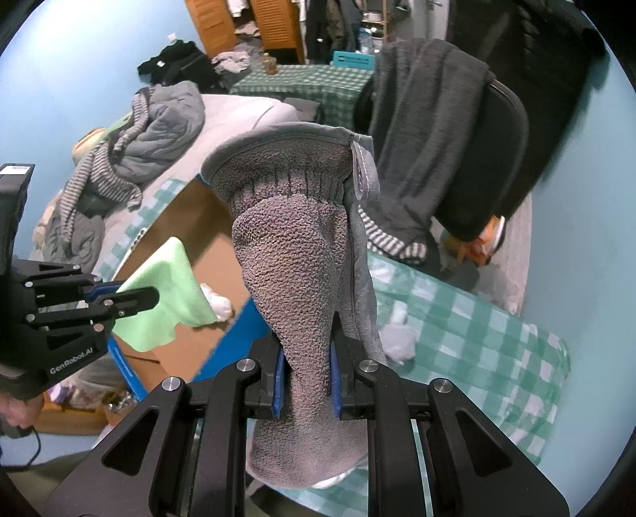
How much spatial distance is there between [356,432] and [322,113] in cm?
165.9

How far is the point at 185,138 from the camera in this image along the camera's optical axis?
99.0 centimetres

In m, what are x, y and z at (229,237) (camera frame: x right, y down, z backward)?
(-0.141, -0.036, -0.429)

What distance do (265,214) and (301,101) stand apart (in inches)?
63.47

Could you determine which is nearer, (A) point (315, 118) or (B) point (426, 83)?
(B) point (426, 83)

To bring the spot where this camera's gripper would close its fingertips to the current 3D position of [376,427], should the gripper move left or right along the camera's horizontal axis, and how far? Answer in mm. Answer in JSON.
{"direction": "right", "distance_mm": 17}

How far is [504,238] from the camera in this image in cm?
85.5

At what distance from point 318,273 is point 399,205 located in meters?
0.580

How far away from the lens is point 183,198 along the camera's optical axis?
36.7cm

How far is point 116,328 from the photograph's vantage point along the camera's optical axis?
146 mm

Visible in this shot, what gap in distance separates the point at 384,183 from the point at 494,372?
525 millimetres

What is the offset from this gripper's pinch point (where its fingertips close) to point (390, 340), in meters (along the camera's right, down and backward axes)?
(0.099, 0.064, -0.144)

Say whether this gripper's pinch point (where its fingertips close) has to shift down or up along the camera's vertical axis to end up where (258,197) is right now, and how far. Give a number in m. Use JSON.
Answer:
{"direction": "up", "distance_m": 0.061}

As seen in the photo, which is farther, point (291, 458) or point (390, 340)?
point (390, 340)

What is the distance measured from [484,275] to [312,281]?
766 millimetres

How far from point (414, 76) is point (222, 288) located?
0.566 m

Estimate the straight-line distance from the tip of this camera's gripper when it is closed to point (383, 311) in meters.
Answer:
0.230

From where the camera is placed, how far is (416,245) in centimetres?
56.6

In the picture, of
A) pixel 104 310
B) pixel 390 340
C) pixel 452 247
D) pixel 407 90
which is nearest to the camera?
pixel 104 310

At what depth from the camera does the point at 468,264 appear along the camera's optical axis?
411mm

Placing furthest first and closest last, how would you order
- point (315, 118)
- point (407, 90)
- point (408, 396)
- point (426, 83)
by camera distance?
point (315, 118) > point (407, 90) > point (426, 83) > point (408, 396)

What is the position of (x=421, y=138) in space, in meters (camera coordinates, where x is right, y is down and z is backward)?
(0.253, -0.264, -0.459)

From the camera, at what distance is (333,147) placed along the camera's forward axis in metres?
0.101

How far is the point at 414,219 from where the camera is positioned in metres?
0.574

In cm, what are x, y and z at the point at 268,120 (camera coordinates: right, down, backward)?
(-18.8, -65.9, -104.3)

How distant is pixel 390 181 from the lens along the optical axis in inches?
23.65
